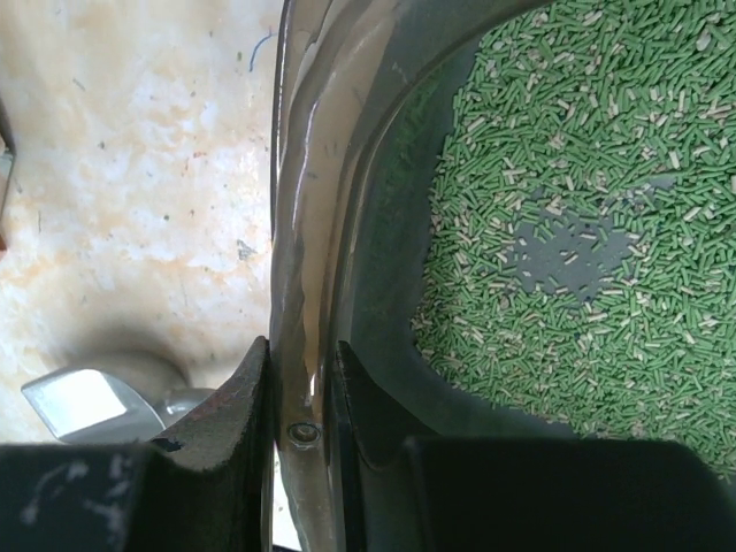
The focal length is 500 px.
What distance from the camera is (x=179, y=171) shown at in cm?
24.9

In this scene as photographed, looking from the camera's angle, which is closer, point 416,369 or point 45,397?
point 416,369

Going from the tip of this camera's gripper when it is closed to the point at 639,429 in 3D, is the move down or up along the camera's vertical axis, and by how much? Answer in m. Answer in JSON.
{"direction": "down", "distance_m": 0.050}

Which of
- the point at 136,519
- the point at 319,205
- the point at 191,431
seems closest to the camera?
the point at 136,519

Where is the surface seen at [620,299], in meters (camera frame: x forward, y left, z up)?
(0.217, -0.105, -0.010)

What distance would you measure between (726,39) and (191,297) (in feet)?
0.874

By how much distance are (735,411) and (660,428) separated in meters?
0.029

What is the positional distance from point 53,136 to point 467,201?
225 mm

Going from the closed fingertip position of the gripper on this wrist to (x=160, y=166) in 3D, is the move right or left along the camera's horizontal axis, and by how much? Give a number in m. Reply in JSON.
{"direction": "left", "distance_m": 0.091}

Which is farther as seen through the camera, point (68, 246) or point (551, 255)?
point (68, 246)

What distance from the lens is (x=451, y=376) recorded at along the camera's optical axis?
263 millimetres

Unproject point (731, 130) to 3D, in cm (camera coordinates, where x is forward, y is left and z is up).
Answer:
(18.1, -12.4, 5.0)

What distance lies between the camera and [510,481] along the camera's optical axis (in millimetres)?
33

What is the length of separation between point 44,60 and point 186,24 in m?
0.090

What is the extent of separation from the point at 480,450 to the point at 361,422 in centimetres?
5.1

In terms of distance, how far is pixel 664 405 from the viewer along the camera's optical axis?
23.3 centimetres

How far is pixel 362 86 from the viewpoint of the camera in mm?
105

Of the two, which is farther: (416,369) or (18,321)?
(18,321)

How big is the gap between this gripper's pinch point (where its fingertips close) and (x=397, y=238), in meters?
0.096

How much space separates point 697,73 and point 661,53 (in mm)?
13

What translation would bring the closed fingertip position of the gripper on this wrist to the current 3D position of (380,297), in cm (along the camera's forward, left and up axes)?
(9.9, -2.3, 1.1)

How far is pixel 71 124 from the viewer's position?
25.3 centimetres

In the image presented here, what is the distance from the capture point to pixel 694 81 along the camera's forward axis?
0.580 ft

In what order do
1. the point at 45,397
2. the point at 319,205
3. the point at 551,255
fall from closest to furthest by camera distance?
the point at 319,205, the point at 551,255, the point at 45,397

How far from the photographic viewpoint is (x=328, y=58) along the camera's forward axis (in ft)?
0.339

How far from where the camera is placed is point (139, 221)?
0.272 m

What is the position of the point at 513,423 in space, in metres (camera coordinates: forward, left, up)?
(0.258, -0.073, -0.075)
